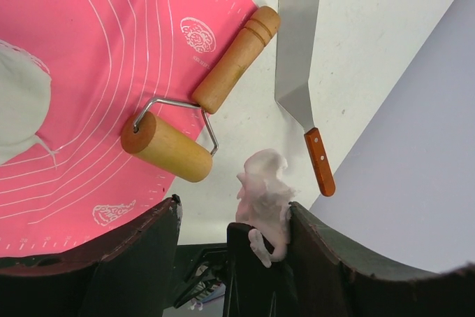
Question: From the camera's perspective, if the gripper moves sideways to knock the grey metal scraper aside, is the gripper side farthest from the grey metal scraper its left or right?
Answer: left

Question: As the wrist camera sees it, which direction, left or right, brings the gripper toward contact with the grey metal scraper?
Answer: right

